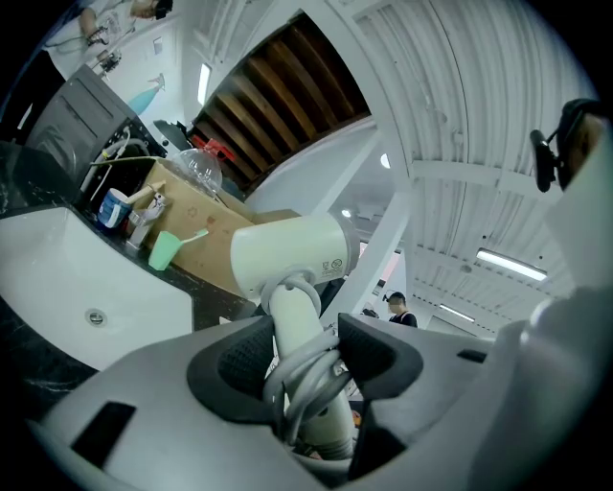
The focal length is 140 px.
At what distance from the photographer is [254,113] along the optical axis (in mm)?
1312

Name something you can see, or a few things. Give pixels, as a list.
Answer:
- wound grey cord (308,377)

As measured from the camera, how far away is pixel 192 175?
1.425ft

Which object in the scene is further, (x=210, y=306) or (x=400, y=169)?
(x=400, y=169)

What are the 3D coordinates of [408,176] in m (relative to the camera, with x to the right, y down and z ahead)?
(1.192, -0.779, 1.365)

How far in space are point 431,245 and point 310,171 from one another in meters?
2.652

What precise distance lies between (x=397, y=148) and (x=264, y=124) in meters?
1.523

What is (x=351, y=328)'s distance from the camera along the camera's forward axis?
0.089 meters

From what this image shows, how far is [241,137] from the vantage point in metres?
1.542

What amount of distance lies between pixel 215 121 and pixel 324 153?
143.9 cm

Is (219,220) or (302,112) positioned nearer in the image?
(219,220)

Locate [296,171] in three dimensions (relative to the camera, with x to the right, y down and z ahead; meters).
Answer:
(-0.098, -0.881, 1.622)

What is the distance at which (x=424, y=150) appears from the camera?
116.6 centimetres

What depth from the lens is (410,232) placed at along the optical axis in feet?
7.018

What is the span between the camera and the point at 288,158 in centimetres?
171.4

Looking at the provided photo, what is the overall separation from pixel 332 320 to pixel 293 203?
3.688ft

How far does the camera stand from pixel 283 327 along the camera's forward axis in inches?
3.88

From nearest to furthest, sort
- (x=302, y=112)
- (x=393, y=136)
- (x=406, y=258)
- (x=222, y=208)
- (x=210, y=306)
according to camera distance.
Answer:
(x=210, y=306) < (x=222, y=208) < (x=393, y=136) < (x=302, y=112) < (x=406, y=258)
